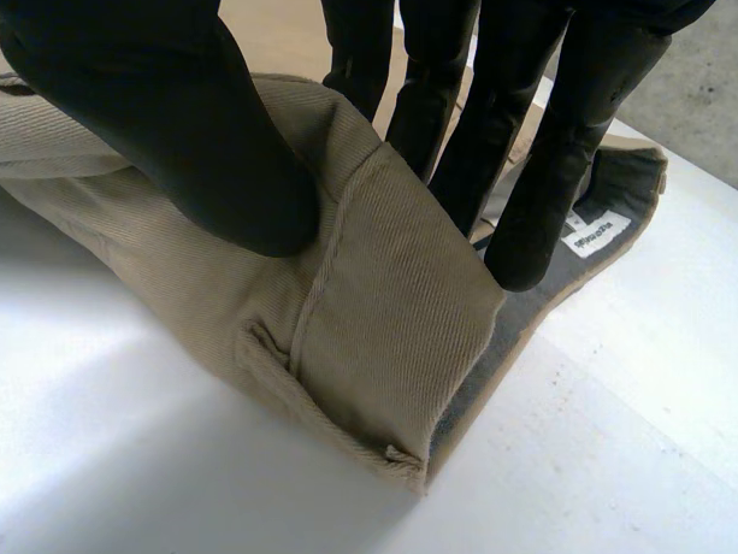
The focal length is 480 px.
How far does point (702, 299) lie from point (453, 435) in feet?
0.738

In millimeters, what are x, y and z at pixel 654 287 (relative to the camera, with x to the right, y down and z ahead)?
(167, 6, 277)

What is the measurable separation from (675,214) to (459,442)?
1.164ft

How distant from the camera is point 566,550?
0.440 ft

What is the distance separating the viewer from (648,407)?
194mm

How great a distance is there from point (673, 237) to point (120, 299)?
36.7 centimetres

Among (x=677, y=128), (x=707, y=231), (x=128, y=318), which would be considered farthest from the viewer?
(x=677, y=128)

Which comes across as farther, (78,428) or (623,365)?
(623,365)

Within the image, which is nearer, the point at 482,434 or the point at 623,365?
the point at 482,434

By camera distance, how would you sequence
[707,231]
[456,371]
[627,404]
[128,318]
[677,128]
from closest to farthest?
[456,371] < [128,318] < [627,404] < [707,231] < [677,128]

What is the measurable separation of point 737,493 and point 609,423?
0.173 feet

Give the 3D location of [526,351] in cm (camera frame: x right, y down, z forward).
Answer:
(6.5, 3.1, 19.5)

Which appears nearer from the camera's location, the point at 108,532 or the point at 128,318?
the point at 108,532

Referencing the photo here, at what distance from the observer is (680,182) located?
49.6 centimetres

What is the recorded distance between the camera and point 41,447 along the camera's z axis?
11.4 cm

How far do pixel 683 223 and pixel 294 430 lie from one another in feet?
1.274

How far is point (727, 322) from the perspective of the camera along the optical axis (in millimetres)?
278

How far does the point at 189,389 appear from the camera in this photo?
13.6 cm

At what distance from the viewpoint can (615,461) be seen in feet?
0.543

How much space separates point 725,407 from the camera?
0.700 ft

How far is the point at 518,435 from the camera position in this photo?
0.161 metres

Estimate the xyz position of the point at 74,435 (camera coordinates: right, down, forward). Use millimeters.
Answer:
(-74, 40, 118)

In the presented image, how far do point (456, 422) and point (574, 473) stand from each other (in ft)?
0.140
